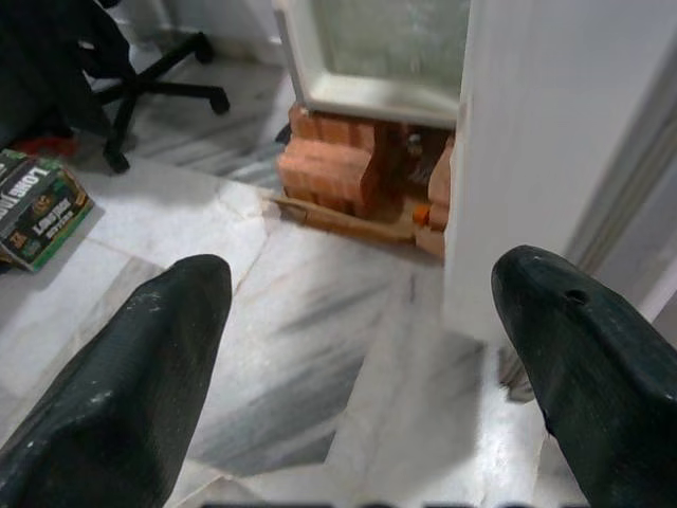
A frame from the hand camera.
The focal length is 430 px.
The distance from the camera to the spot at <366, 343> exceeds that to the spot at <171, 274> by 77.0 centimeters.
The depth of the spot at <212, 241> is 104.5 centimeters.
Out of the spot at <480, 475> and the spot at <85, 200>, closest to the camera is the spot at <480, 475>.
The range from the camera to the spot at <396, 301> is 88.8 centimeters.
